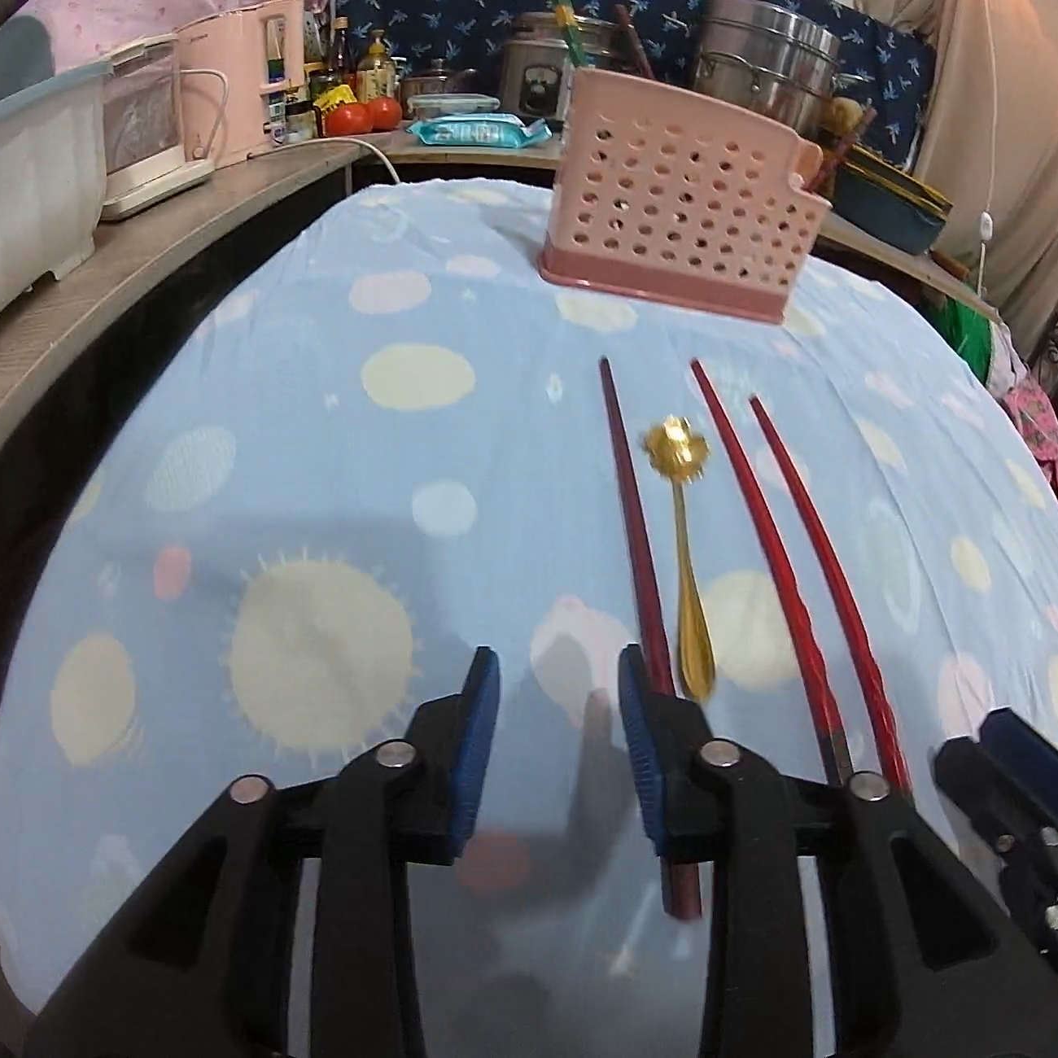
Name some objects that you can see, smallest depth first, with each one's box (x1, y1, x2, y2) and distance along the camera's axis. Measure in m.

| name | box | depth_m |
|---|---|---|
| red chopstick | [599, 358, 703, 920] | 0.106 |
| red chopstick | [691, 360, 854, 785] | 0.140 |
| gold spoon | [644, 417, 715, 702] | 0.199 |
| pink plastic basket | [539, 68, 830, 323] | 0.250 |
| blue wet wipes pack | [408, 114, 552, 148] | 0.539 |

